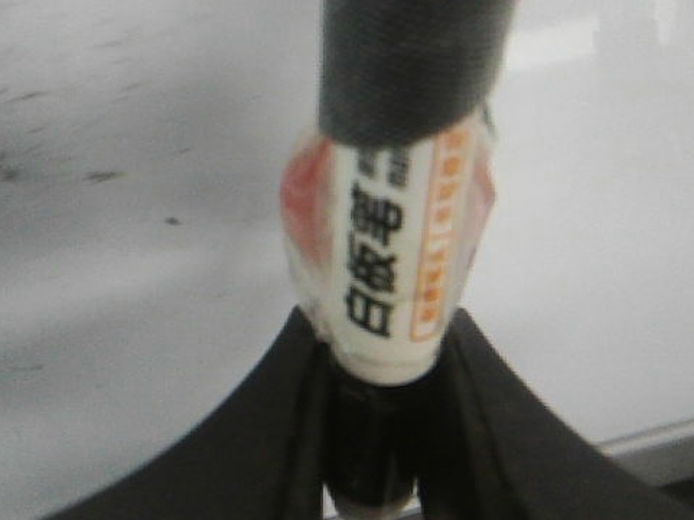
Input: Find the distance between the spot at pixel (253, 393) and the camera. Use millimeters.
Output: 91 millimeters
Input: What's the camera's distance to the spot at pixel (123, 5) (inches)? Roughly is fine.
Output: 5 inches
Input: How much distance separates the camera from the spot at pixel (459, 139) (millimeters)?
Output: 76 millimeters
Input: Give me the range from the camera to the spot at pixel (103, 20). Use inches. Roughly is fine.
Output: 5 inches
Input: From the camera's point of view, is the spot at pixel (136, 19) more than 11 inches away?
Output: nope
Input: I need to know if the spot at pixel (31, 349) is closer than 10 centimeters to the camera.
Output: nope
